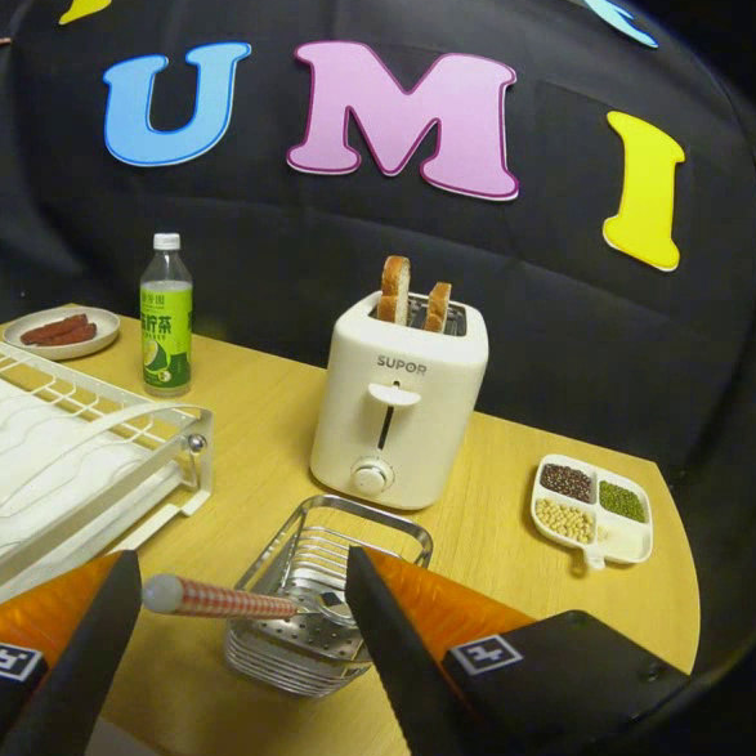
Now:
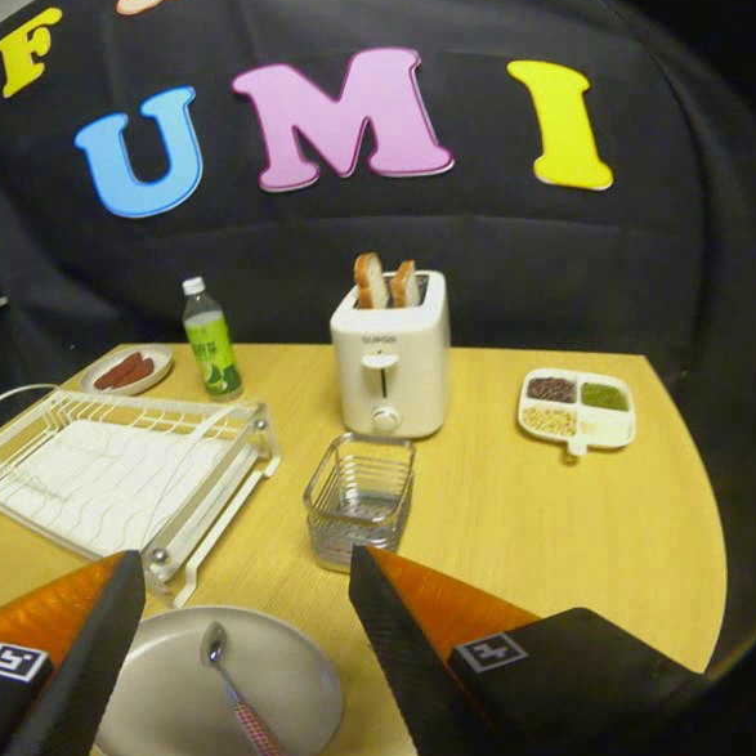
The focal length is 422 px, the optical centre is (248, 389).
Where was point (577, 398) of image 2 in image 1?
[595, 498]
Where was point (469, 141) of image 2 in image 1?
[541, 176]
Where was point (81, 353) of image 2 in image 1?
[29, 304]
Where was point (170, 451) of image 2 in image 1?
[63, 440]
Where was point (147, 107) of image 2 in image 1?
[194, 55]
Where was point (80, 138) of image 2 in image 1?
[111, 72]
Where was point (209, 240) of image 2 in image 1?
[206, 209]
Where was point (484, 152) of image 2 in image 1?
[554, 193]
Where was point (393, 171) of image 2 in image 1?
[446, 185]
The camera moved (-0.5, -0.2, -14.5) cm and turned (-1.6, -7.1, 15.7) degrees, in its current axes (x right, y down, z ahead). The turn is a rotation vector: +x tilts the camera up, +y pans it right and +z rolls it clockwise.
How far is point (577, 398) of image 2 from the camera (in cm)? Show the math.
Same point in image 1: (595, 498)
Lens distortion: too large to triangulate
Estimated depth ~ 40.5 cm
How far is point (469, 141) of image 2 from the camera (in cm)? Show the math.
Same point in image 1: (541, 176)
Lens distortion: too large to triangulate
Estimated depth ~ 49.8 cm
